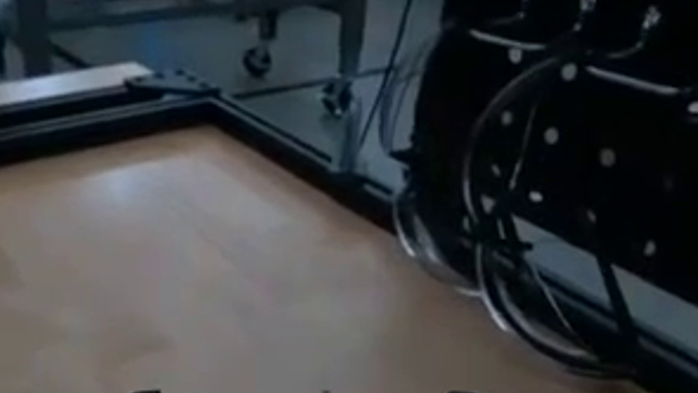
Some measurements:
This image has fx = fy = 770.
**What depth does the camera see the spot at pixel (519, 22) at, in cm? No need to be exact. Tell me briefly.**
From the lens, the spot at pixel (519, 22) is about 41 centimetres away.

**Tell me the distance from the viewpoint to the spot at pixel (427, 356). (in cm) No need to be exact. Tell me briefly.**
The camera sees the spot at pixel (427, 356) at a depth of 38 centimetres.

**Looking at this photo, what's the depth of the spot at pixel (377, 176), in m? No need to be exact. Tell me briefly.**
The z-distance from the camera to the spot at pixel (377, 176) is 0.51 metres.

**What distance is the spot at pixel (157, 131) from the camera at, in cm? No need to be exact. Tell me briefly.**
The camera sees the spot at pixel (157, 131) at a depth of 61 centimetres.

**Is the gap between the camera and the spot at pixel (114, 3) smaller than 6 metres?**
yes

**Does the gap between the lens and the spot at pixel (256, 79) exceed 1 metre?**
yes

